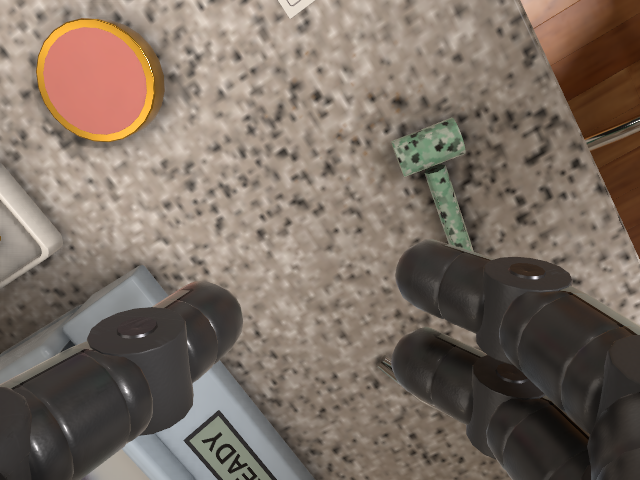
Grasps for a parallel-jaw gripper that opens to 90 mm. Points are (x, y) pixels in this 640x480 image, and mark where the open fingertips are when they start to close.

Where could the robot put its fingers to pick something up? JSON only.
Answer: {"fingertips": [[83, 3], [126, 151]]}

